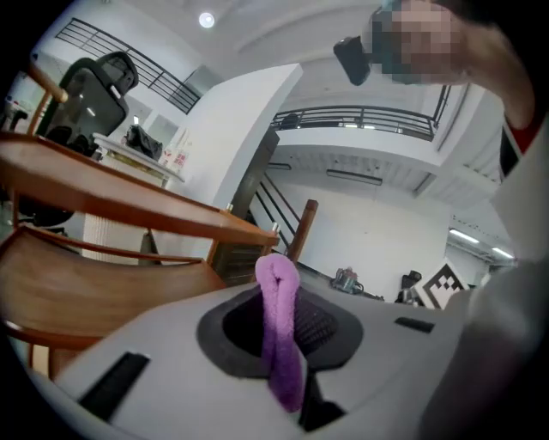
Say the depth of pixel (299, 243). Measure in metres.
1.768 metres
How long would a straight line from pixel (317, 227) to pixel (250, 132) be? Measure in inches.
108.5 inches
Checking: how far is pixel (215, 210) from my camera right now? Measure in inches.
14.7 inches
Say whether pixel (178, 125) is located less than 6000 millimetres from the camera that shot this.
yes
